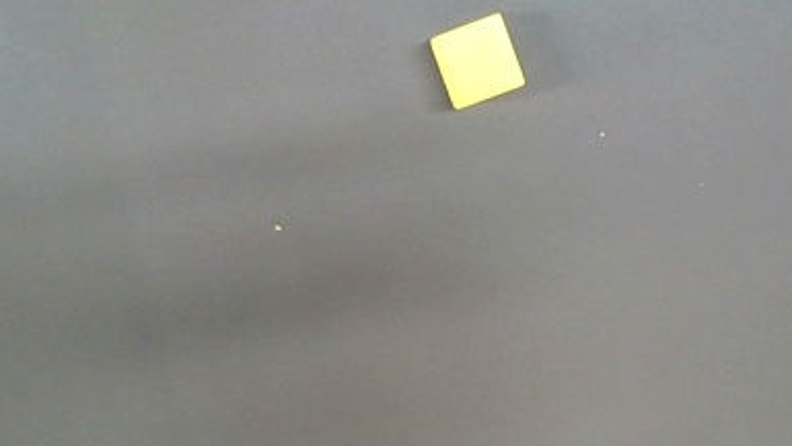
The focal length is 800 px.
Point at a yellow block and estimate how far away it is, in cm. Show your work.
Location: (478, 54)
Endpoints: (464, 24), (491, 98)
Size in the image = √((491 − 464)² + (98 − 24)²) = 79 px
True size ≈ 5.0 cm
Distance = focal length × true size ÷ size in the image = 800 × 5.0 ÷ 79 = 50.6 cm
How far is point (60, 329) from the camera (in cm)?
60.8
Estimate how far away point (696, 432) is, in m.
0.618
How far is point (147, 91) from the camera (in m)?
0.568
